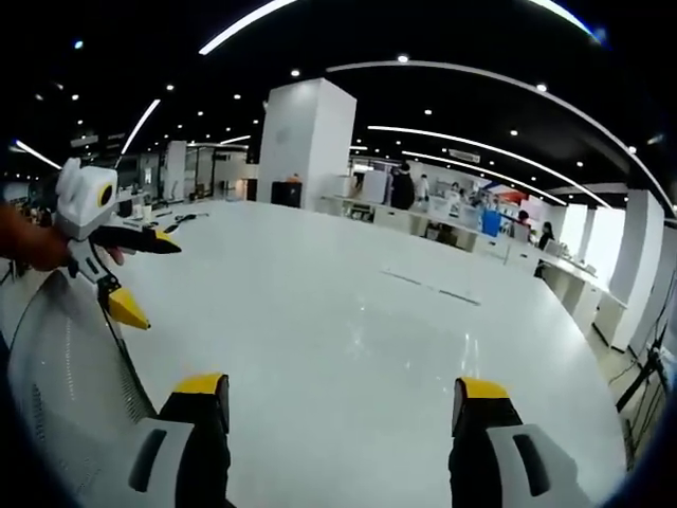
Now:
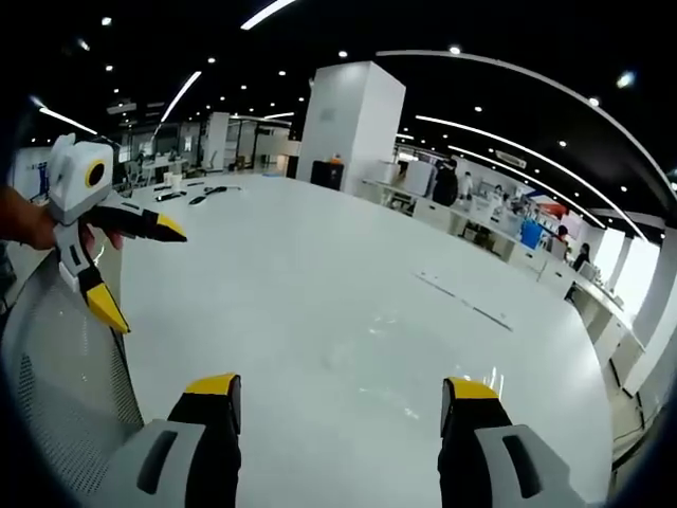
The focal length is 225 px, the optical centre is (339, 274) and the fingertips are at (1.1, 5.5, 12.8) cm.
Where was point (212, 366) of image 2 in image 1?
[204, 369]
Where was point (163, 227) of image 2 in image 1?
[162, 241]
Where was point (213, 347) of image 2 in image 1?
[208, 352]
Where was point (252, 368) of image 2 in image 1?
[243, 373]
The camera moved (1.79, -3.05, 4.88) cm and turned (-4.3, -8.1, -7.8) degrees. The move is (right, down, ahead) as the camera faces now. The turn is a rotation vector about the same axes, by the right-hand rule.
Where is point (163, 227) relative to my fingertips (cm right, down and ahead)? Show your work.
Match in image 1: (162, 241)
Lens distortion: large, but it mostly cancels out here
Corrected for the turn = (162, 241) rotated by (4.3, 8.1, 7.8) degrees = (213, 207)
Disparity in x = 213 − 163 = 50 px
Pixels from centre = 213 − 339 = -126 px
Depth = (focal length × move right − pixels from centre × move ahead) ÷ disparity = (225 × 1.79 − (-126) × 4.88) ÷ 50 = (402.75 − (-614.88)) ÷ 50 = 1017.63 ÷ 50 = 20.4 cm
Right of the camera ≈ -21.1 cm
Down from the camera ≈ -5.7 cm
From the fingertips = (right, down, depth) − fingertips = (-21.1, -5.7, 20.4) − (1.1, 5.5, 12.8) = (-22.2, -11.2, 7.6) cm
Between the fingers? no
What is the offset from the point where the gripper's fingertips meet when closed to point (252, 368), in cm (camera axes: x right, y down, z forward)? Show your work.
Match in image 1: (243, 373)
Lens distortion: too large to triangulate
Depth by eye ≈ 24.1 cm
Right of the camera ≈ -10.5 cm
Down from the camera ≈ 11.5 cm
From the fingertips = (right, down, depth) − fingertips = (-10.5, 11.5, 24.1) − (1.1, 5.5, 12.8) = (-11.6, 6.0, 11.3) cm
Between the fingers? no
